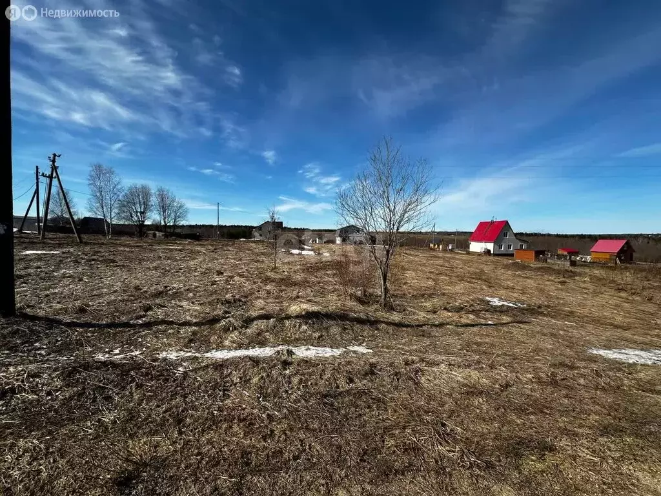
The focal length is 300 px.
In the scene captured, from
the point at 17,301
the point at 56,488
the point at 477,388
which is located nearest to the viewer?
the point at 56,488

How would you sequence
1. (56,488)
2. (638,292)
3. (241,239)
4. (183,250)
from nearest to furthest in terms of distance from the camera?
(56,488) < (638,292) < (183,250) < (241,239)

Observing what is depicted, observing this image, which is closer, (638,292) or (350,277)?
(350,277)

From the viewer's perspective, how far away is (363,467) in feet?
7.73

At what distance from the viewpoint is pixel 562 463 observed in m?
2.48

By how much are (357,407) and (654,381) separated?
14.9ft

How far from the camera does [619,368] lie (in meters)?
4.79

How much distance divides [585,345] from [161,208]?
70108 millimetres

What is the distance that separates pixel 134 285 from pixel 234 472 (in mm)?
7811

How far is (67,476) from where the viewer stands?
2.14 m

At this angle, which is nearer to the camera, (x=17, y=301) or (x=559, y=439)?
(x=559, y=439)

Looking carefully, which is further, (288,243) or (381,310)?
(288,243)

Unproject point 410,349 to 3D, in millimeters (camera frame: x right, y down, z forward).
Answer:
(1372, 1738, 5215)

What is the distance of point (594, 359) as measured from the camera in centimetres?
513

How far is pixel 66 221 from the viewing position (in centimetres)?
4944

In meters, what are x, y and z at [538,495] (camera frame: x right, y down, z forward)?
(1.48, 1.76, 2.16)

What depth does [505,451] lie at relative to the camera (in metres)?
2.61

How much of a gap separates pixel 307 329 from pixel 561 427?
3.90 metres

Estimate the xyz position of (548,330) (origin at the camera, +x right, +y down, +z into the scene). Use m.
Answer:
(5.04, 1.91, 7.02)

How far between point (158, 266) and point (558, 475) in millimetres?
13704

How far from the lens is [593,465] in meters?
2.46

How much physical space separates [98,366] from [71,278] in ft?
23.4

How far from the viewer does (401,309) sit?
8133 mm
